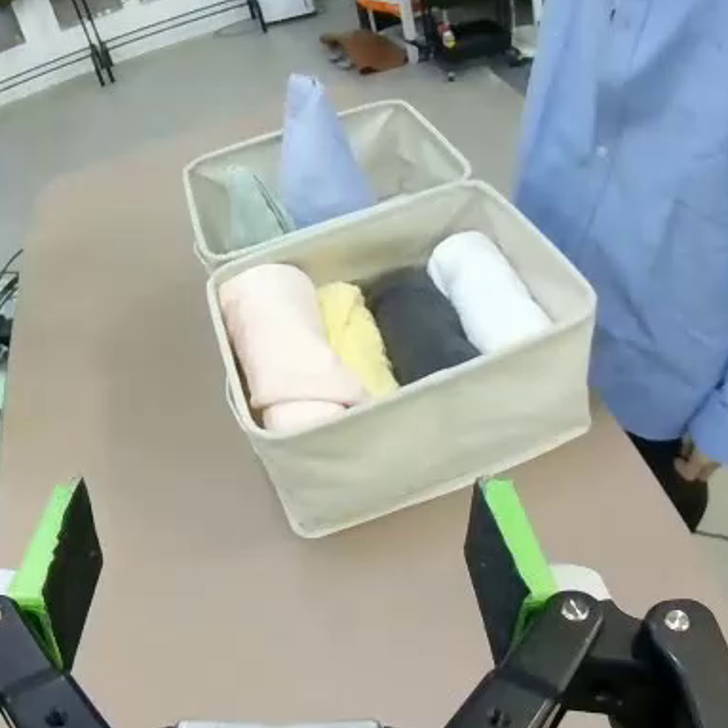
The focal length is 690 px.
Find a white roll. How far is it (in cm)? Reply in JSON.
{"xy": [470, 270], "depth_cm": 62.3}
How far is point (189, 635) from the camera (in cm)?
51.6
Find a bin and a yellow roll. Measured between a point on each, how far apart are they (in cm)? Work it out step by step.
Bin: at (415, 445), depth: about 50.4 cm
Yellow roll: at (344, 314), depth: about 62.5 cm
Difference across the image: about 10.6 cm
Depth difference = 62.5 - 50.4 = 12.1 cm
Total distance = sqrt(difference across the image^2 + depth difference^2) = sqrt(10.6^2 + 12.1^2) = 16.1 cm
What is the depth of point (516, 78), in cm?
289.5
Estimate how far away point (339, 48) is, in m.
3.556
